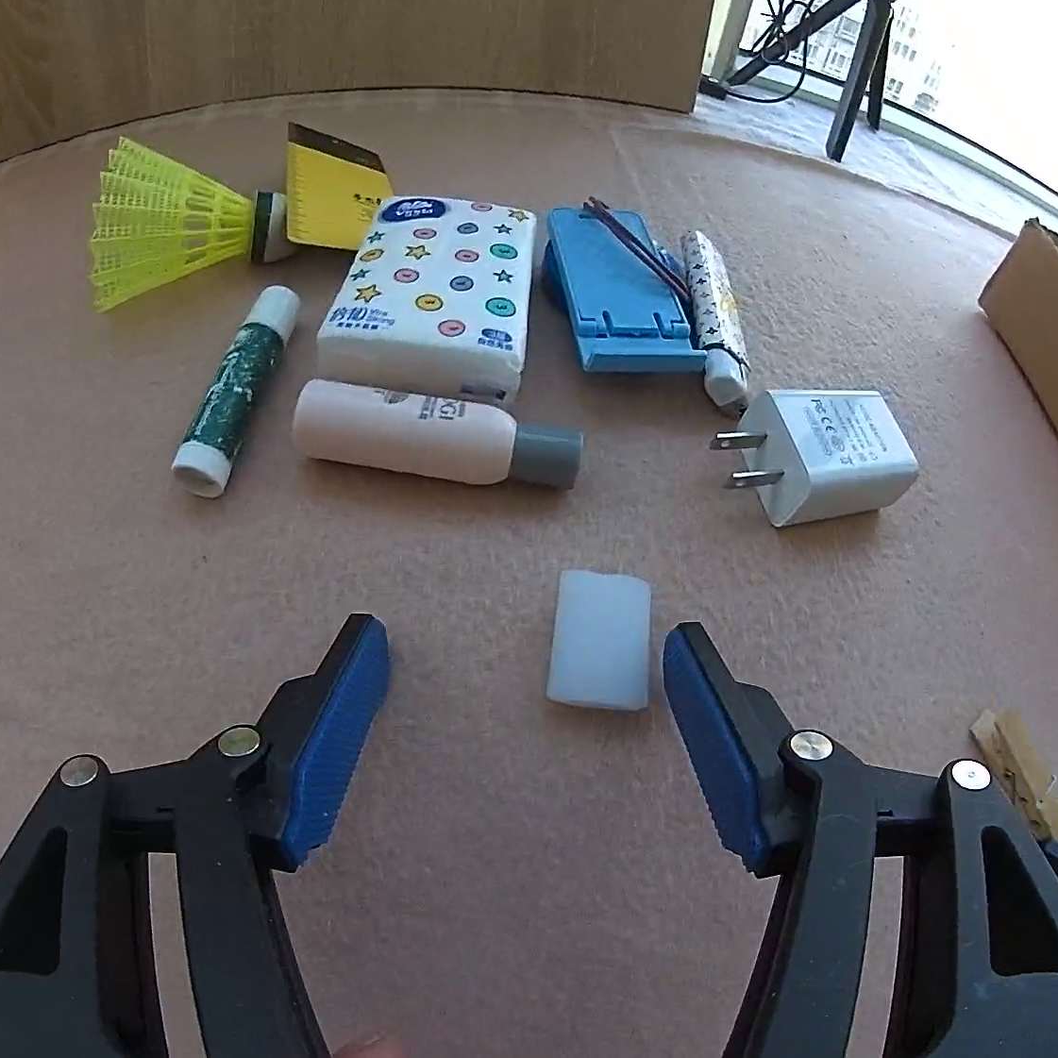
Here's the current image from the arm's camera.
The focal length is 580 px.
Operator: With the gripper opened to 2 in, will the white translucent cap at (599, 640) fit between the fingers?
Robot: yes
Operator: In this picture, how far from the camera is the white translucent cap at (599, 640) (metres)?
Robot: The depth is 0.121 m.
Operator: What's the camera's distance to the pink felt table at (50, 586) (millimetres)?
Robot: The camera is 115 mm from the pink felt table at (50, 586).
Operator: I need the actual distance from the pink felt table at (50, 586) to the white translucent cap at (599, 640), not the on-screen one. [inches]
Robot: About 5.7 in, straight-line.
